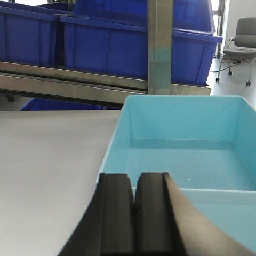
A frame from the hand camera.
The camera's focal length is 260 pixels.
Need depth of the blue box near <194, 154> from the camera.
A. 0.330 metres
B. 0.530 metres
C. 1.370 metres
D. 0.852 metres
B
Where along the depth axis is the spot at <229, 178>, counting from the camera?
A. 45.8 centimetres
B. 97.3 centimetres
A
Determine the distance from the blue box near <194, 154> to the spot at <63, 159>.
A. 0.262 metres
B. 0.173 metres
A
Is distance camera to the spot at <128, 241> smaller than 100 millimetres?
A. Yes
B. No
A
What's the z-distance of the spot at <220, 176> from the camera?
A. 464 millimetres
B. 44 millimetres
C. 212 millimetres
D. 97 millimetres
A
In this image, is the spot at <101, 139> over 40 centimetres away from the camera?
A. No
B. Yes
B
